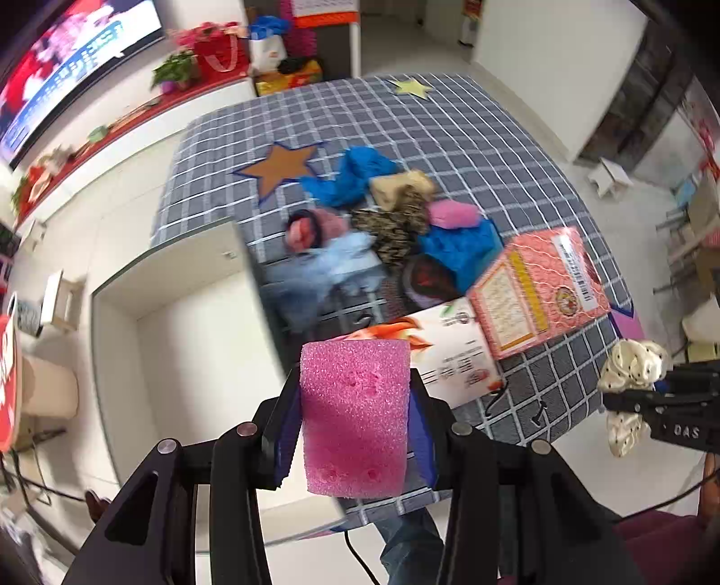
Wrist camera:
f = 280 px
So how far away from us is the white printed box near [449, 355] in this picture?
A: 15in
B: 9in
B
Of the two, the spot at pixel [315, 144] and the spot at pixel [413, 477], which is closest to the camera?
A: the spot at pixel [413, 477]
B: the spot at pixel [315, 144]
A
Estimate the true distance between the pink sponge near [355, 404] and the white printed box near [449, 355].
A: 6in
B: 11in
A
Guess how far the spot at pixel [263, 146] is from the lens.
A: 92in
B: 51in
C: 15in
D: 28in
C
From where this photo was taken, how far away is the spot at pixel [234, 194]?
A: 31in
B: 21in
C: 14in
C
